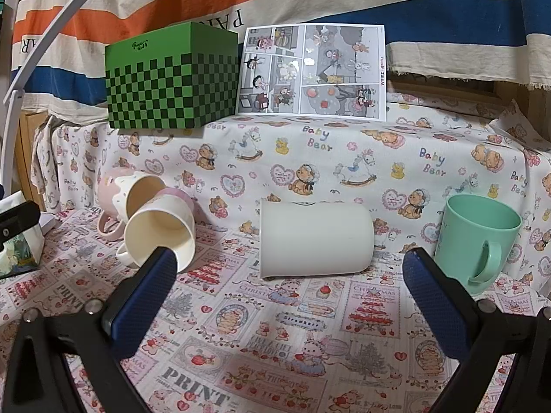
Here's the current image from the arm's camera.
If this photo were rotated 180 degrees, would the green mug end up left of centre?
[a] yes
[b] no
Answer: [a] yes
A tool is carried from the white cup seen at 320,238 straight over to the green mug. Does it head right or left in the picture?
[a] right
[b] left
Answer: [a] right
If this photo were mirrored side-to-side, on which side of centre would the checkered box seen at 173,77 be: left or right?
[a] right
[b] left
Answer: [a] right
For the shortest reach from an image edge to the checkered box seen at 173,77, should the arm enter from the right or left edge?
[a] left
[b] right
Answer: [a] left
